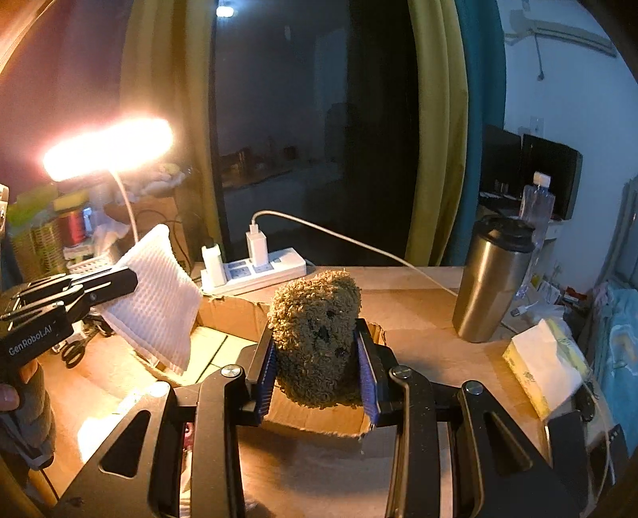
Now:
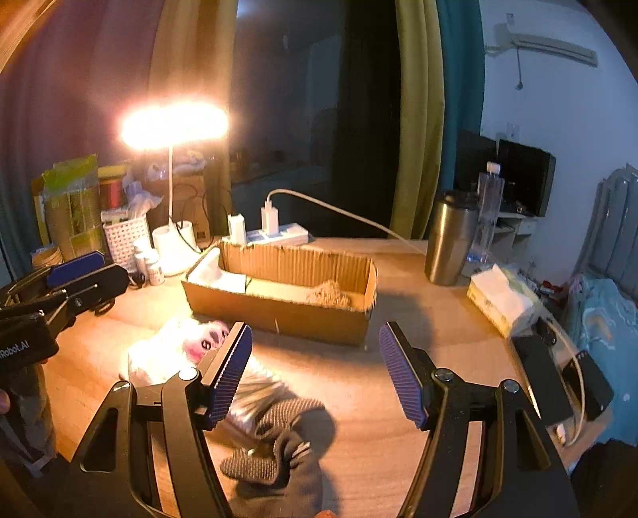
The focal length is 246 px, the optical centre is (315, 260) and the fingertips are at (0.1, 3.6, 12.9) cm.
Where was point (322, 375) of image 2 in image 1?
[302, 491]
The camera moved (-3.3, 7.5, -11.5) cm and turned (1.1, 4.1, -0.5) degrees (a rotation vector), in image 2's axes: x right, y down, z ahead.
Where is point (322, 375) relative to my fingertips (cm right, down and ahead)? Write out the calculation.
Match in image 1: (302, 491)
Lens distortion: too large to triangulate
Estimated depth ≈ 25.7 cm
Right of the camera ≈ 0.8 cm
Down from the camera ≈ 13.0 cm
Offset = (right, down, depth) - fingertips = (0.8, 13.0, 25.7) - (0.1, 3.6, 12.9) = (0.7, 9.4, 12.8) cm
Would the fingertips close on that exact spot? no
